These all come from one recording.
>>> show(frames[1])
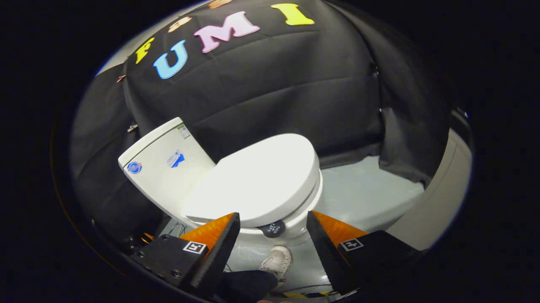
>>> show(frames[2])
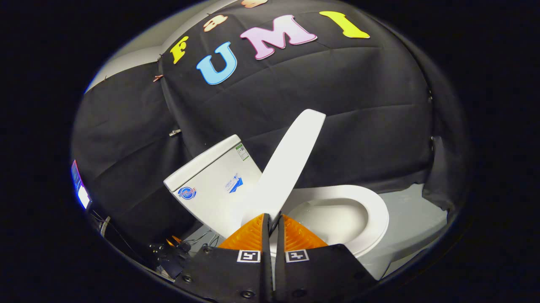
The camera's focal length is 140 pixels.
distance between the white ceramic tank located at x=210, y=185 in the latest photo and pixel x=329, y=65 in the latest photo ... 73.3 centimeters
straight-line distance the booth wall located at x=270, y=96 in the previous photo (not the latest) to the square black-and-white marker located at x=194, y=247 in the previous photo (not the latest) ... 71.7 centimeters
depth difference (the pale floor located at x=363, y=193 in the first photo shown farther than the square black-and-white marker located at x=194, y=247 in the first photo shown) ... 48.8 centimeters
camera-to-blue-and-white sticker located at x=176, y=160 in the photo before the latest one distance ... 43.8 centimeters
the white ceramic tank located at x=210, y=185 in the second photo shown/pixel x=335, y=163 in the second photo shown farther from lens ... pixel x=335, y=163 in the second photo shown
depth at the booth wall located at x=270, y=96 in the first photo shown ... 64.1 centimeters
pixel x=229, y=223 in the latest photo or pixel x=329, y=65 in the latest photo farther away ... pixel x=329, y=65 in the latest photo
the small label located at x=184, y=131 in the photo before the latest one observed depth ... 51.1 centimeters
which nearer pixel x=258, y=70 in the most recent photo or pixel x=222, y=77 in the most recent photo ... pixel x=258, y=70 in the most recent photo
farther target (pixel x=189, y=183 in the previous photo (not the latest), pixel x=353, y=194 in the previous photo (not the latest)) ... pixel x=353, y=194 in the previous photo (not the latest)
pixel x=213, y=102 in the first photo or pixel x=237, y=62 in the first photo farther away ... pixel x=213, y=102 in the first photo
